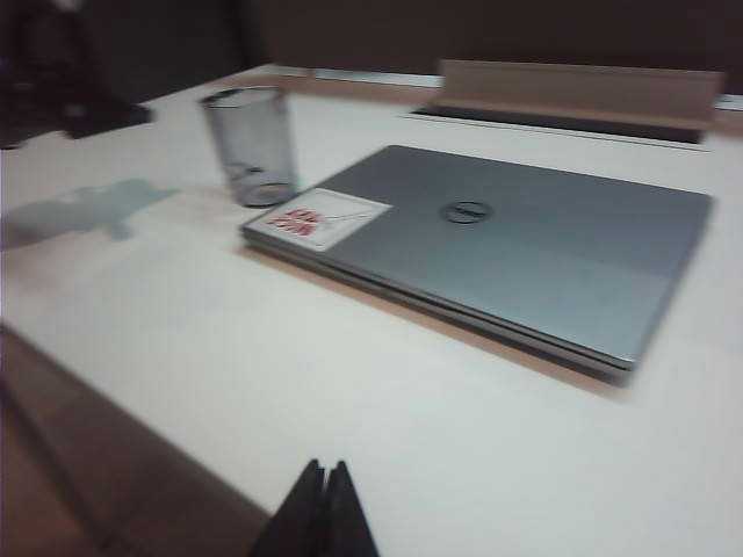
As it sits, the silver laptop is 0.9 inches tall.
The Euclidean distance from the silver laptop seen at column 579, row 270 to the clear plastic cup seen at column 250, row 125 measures 12.4 inches.
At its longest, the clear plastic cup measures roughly 4.6 inches.
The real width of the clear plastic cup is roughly 2.7 inches.
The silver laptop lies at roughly 13.8 inches from the camera.
